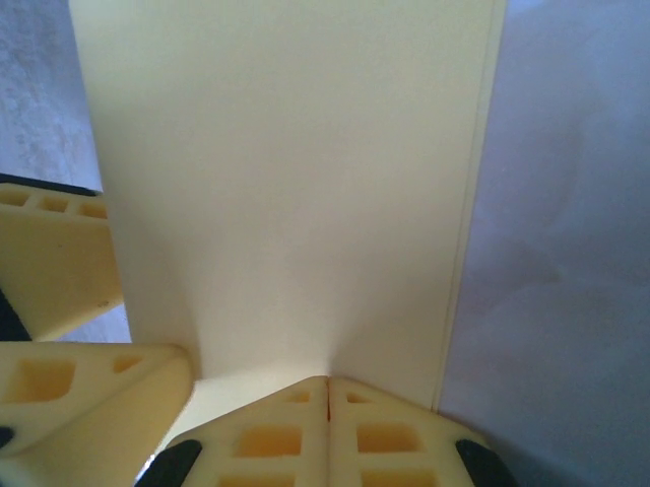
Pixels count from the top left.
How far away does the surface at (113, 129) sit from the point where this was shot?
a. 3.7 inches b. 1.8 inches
a.
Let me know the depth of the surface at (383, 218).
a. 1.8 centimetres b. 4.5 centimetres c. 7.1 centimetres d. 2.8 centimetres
c.
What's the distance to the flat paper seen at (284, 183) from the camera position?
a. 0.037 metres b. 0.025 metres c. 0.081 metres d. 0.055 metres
c.
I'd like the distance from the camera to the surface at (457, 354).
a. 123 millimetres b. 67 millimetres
b.
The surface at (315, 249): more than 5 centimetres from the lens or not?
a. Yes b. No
a.
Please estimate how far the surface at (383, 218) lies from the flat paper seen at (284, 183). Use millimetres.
22 millimetres
